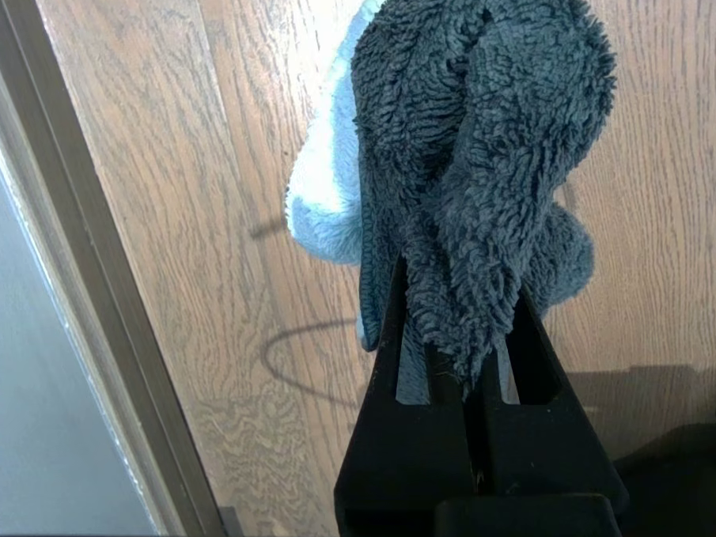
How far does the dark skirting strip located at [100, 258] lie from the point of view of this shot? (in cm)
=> 48.2
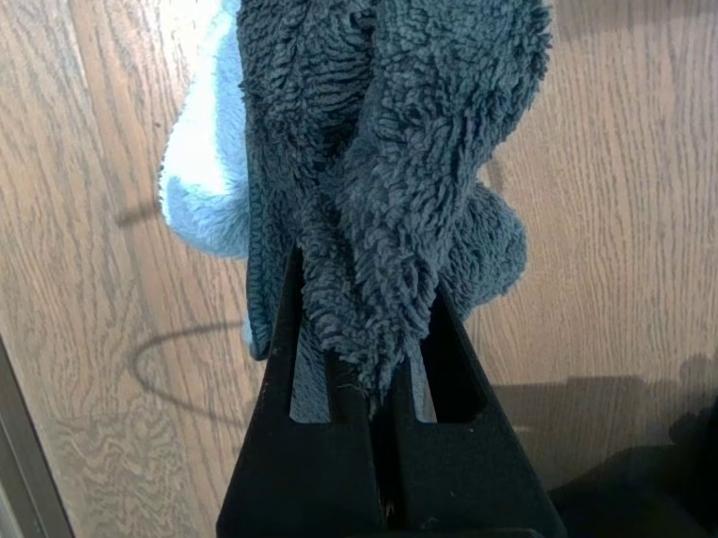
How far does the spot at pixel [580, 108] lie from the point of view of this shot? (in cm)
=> 43.6
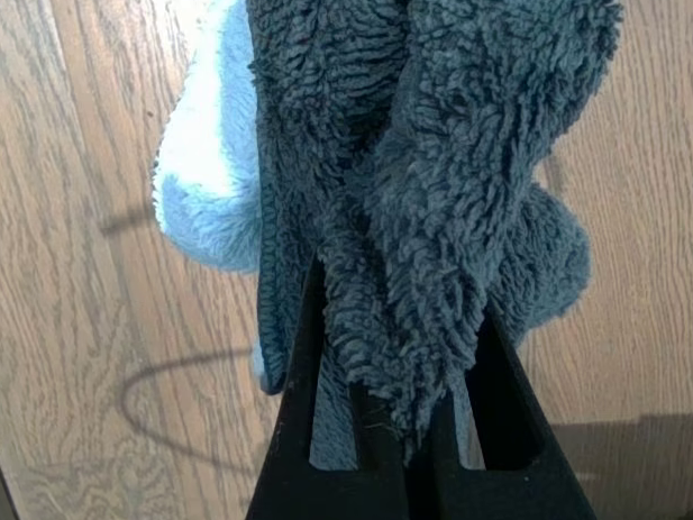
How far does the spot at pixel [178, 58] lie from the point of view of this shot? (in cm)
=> 42.6
